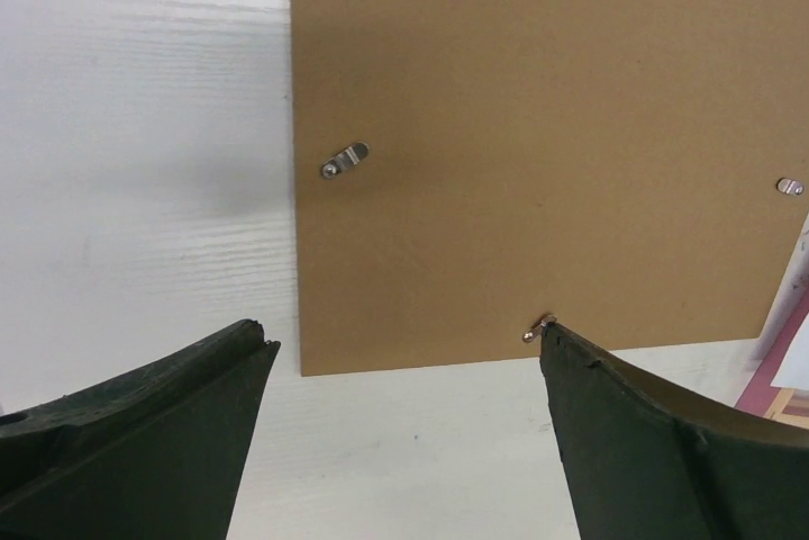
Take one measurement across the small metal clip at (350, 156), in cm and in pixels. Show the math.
True size: about 2.4 cm
Edge pixels: (323, 175), (367, 146)
Size in pixels = sqrt((367 - 323)^2 + (175 - 146)^2) = 53 px
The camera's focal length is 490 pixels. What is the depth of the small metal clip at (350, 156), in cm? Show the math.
Depth = focal length * true size / size in pixels = 490 * 2.4 / 53 = 22.2 cm
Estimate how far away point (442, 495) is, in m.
0.320
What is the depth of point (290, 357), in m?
0.250
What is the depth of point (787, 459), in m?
0.048
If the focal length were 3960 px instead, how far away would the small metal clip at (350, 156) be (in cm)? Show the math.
Depth = focal length * true size / size in pixels = 3960 * 2.4 / 53 = 179.3 cm
